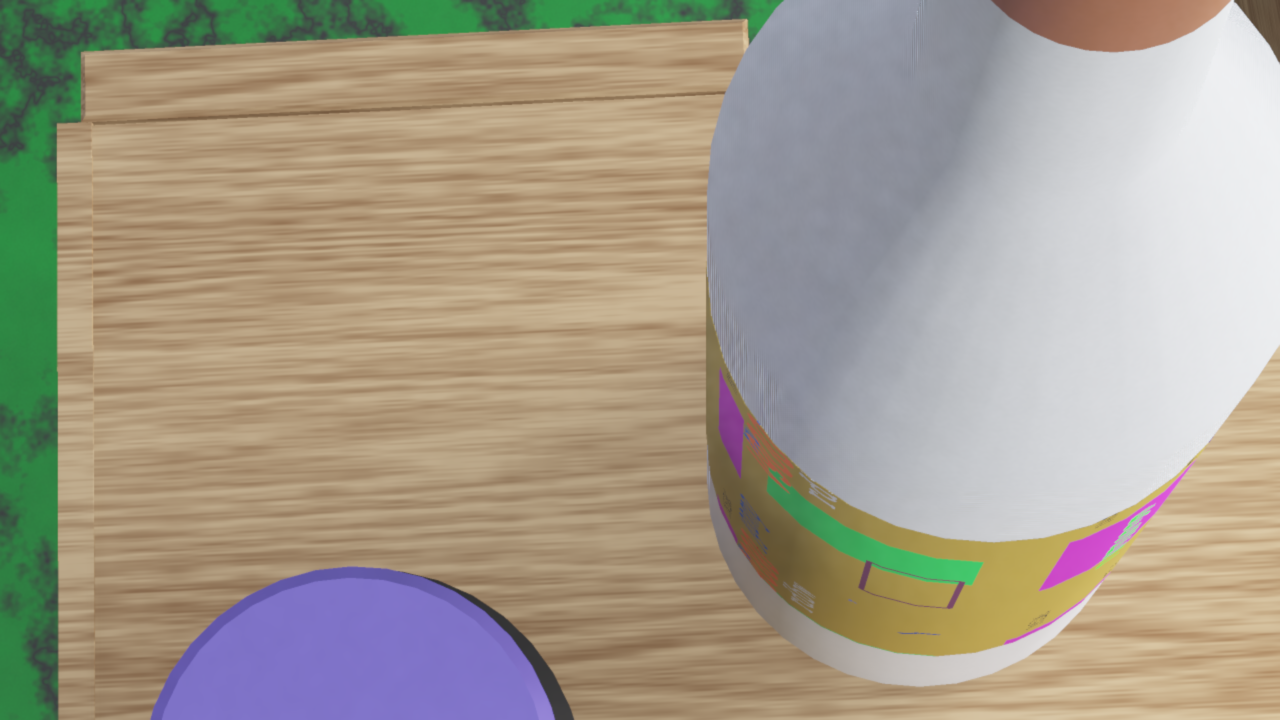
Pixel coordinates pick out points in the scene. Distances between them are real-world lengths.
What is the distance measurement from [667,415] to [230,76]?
105 millimetres

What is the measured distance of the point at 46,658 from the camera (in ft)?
3.622

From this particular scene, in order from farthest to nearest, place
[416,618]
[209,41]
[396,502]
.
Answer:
[209,41]
[396,502]
[416,618]

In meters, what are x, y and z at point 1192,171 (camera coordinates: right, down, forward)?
(0.061, -0.021, 0.349)

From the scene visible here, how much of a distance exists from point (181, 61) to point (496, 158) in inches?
2.47

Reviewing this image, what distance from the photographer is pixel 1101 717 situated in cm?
56.5

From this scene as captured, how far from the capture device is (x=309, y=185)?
591 millimetres

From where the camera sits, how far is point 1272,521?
1.879 feet

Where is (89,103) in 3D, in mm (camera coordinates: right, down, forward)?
(-104, -48, 595)

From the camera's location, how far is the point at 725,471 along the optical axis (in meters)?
0.495

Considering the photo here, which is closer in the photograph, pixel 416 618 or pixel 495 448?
pixel 416 618

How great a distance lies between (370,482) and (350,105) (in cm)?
7.2

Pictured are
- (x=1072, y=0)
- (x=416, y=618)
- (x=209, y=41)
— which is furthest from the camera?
(x=209, y=41)

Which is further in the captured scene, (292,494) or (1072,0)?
(292,494)

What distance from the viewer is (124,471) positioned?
579mm

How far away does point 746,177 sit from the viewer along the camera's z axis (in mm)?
384

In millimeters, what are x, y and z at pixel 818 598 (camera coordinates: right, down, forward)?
(29, 38, 506)

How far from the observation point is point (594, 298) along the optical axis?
1.918ft

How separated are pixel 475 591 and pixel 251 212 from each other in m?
0.083

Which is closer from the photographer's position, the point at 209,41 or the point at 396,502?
the point at 396,502

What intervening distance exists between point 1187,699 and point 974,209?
24.1 cm

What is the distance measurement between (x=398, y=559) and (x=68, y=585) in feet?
0.197

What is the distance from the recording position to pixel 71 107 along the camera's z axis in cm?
115.0
